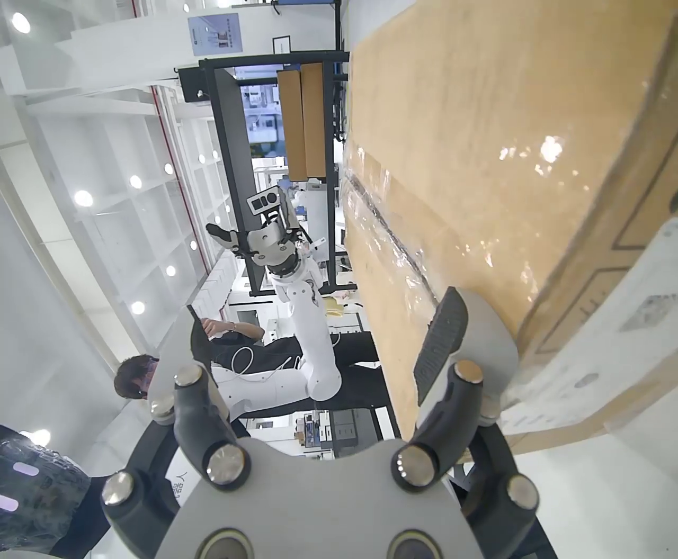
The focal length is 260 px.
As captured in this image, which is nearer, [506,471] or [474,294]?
[506,471]

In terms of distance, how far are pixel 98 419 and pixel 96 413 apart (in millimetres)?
98

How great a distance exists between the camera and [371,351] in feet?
3.562

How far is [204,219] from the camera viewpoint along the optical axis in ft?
18.583

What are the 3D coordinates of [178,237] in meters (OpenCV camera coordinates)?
(-3.288, -0.855, 5.223)

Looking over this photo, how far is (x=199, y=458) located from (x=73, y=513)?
0.547 m

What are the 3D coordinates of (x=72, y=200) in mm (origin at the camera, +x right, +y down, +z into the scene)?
(-3719, -1111, 3343)

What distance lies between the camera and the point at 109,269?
3763 mm

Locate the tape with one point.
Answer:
(402, 250)

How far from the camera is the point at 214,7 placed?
9.856ft

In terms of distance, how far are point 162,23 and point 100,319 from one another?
13.627 ft

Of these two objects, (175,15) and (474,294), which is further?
(175,15)

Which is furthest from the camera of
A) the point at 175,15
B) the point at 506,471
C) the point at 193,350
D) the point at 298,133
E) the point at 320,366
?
the point at 175,15

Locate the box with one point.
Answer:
(477, 132)

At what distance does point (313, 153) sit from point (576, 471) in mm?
871

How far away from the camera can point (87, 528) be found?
12.69 inches

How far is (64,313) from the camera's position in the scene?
3166mm

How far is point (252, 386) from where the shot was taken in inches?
22.27

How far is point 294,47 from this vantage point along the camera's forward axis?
3290mm
